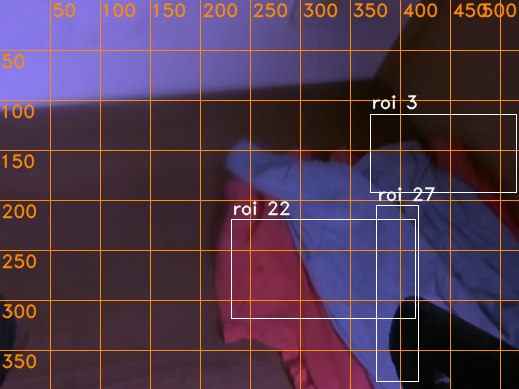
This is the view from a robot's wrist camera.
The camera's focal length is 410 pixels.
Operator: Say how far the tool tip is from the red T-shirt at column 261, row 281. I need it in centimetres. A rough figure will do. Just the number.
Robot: 41
